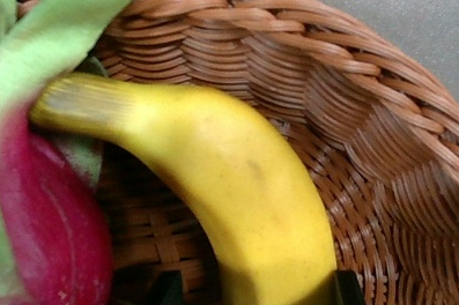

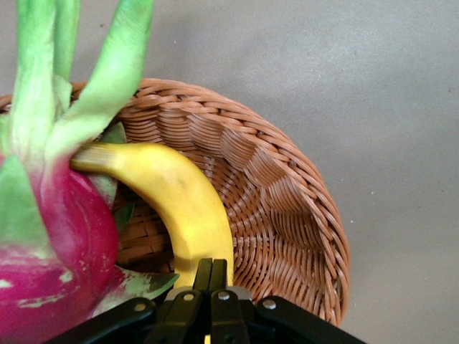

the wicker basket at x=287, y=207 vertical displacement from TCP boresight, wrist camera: up by 0.033m
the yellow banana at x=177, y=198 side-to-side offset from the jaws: left by 0.017m
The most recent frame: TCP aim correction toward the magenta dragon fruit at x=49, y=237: left by 0.060m and up by 0.041m
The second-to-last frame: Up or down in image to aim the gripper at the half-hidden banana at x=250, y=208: up
